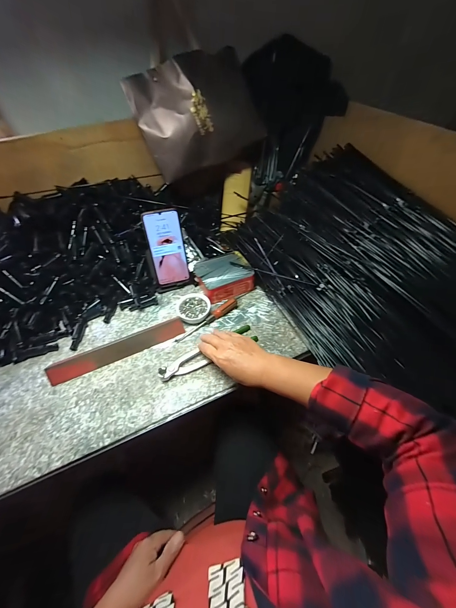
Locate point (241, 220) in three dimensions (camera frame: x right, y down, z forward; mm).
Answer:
(37, -231, 694)

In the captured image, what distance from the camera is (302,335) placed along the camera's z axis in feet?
1.70

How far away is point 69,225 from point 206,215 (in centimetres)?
36.5

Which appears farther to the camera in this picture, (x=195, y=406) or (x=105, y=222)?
(x=105, y=222)

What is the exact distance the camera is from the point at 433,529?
200 millimetres

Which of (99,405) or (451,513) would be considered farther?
(99,405)

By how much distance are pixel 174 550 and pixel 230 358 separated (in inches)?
12.07

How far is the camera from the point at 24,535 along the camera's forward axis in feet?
1.88

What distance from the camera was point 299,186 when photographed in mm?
605

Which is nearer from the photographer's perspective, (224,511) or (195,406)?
(195,406)

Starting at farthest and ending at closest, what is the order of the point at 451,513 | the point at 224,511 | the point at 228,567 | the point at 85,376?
the point at 224,511
the point at 85,376
the point at 228,567
the point at 451,513

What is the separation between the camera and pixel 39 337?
528 millimetres

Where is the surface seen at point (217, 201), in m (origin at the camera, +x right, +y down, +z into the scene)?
(-0.033, -0.320, 0.780)

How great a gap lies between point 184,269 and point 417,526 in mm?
538

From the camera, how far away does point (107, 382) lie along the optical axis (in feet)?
1.54

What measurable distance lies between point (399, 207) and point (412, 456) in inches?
19.20

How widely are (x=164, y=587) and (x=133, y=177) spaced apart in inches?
31.96

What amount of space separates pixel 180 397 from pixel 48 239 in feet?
1.57

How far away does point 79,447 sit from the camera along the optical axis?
1.317 ft

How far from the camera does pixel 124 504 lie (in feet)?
2.44

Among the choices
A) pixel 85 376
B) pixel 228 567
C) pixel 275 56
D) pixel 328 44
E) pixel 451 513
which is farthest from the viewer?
pixel 328 44

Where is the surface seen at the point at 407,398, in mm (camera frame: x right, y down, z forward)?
(227, 119, 316)

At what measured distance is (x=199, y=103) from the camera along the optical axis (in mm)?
573
